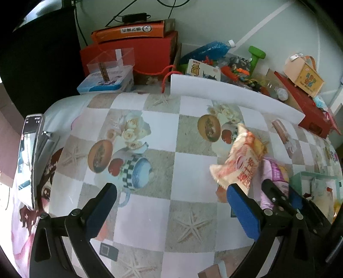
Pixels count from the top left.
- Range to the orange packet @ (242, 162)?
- Its depth is about 144 millimetres.
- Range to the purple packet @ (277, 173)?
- Its depth is about 139 millimetres.
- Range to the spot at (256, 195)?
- Its depth is about 155 millimetres.
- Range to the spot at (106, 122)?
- Its depth is about 197 millimetres.
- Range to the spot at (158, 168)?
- Its depth is about 170 millimetres.
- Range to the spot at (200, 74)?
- Its depth is about 308 millimetres.
